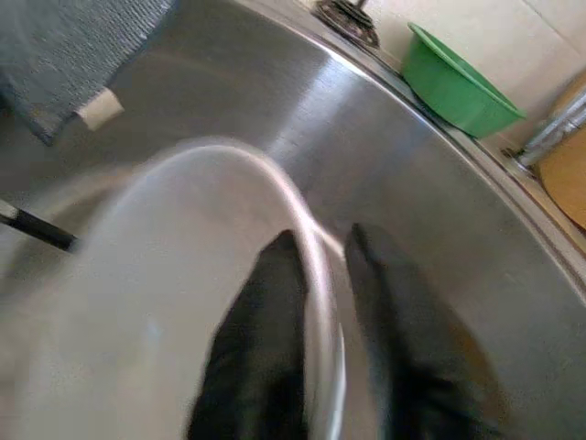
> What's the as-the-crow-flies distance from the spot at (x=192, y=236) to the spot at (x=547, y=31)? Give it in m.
around 0.451 m
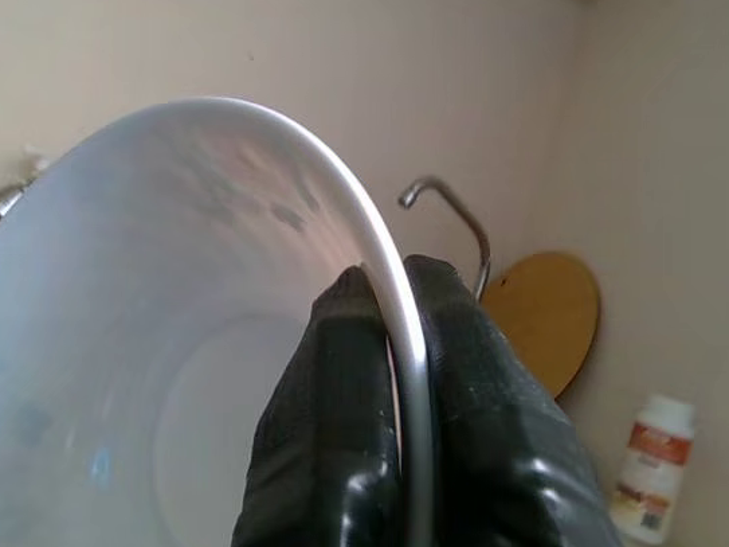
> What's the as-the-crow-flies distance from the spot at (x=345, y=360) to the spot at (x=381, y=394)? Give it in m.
around 0.006 m
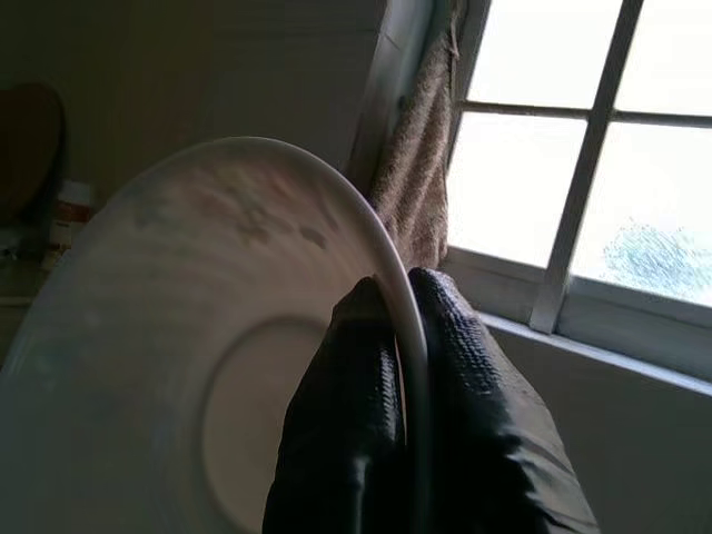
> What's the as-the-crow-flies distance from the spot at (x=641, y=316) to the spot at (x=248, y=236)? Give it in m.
around 0.465 m
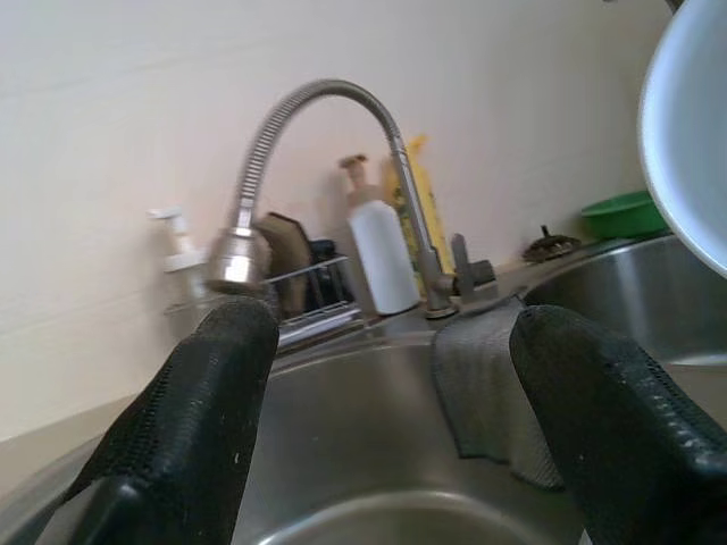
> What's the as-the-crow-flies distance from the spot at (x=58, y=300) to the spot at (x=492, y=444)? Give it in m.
around 0.466 m
